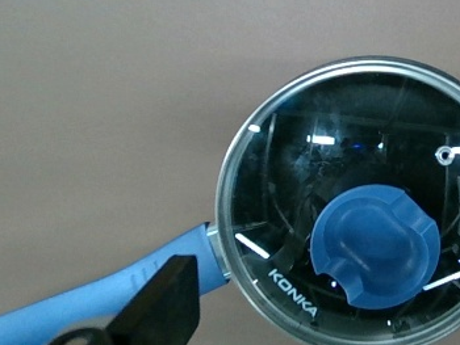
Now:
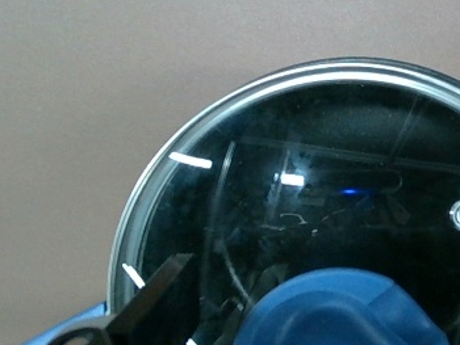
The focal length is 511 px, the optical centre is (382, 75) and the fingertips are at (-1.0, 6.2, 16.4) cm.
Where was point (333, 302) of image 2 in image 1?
[370, 203]
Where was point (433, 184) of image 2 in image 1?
[423, 136]
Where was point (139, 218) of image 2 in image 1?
[233, 164]
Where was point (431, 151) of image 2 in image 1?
[420, 116]
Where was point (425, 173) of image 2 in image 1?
[417, 131]
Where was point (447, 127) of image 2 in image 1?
[432, 98]
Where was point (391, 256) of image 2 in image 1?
[399, 180]
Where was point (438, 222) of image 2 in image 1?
[427, 160]
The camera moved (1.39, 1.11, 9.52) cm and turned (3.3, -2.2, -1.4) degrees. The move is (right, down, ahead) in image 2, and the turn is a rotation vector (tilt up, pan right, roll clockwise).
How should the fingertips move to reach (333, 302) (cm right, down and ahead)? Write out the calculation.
Same point in image 1: (370, 203)
Lens distortion: small
With the camera's turn undone = (370, 203) rotated by (-3.3, 2.2, 1.4) degrees = (386, 235)
Parallax in y = 235 - 302 = -67 px
Pixels from centre = 235 - 75 = 160 px
Depth = (focal length * move down - pixels from centre * move ahead) / parallax = (511 * 1.11 - 160 * 9.52) / (-67) = (567.21 - 1523.2) / (-67) = -955.99 / (-67) = 14.3 cm
Right of the camera = (x - centre x) * depth / focal length = (333 - 382) * 14.3 / 511 = -1.4 cm
Down from the camera = (y - centre y) * depth / focal length = (302 - 75) * 14.3 / 511 = 6.4 cm
From the fingertips = (right, down, depth) - fingertips = (-1.4, 6.4, 14.3) - (-1.0, 6.2, 16.4) = (-0.4, 0.2, -2.1) cm
Between the fingers? yes
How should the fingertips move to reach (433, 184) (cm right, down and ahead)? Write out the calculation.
Same point in image 1: (423, 136)
Lens distortion: small
With the camera's turn undone = (423, 136) rotated by (-3.3, 2.2, 1.4) degrees = (441, 168)
Parallax in y = 168 - 184 = -16 px
Pixels from centre = 168 - 75 = 93 px
Depth = (focal length * move down - pixels from centre * move ahead) / parallax = (511 * 1.11 - 93 * 9.52) / (-16) = (567.21 - 885.36) / (-16) = -318.15 / (-16) = 19.9 cm
Right of the camera = (x - centre x) * depth / focal length = (433 - 382) * 19.9 / 511 = 2.0 cm
Down from the camera = (y - centre y) * depth / focal length = (184 - 75) * 19.9 / 511 = 4.2 cm
From the fingertips = (right, down, depth) - fingertips = (2.0, 4.2, 19.9) - (-1.0, 6.2, 16.4) = (3.0, -2.0, 3.5) cm
Between the fingers? no
